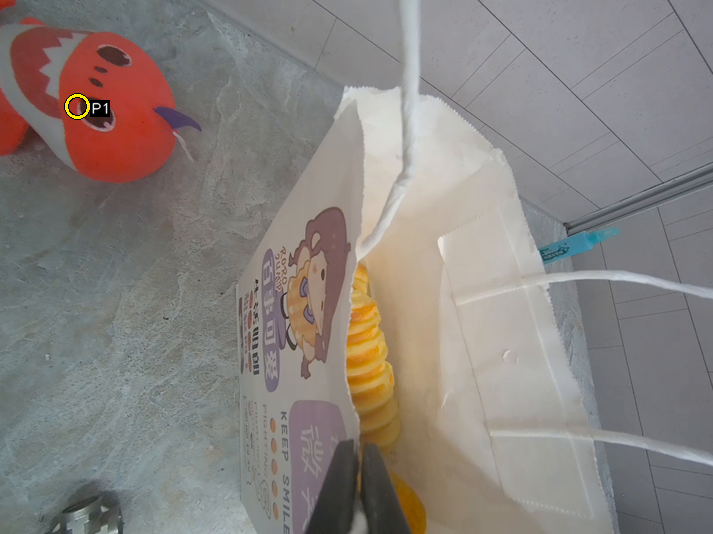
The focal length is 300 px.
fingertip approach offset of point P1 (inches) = 8
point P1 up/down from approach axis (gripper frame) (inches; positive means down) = -4
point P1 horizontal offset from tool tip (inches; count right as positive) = -8
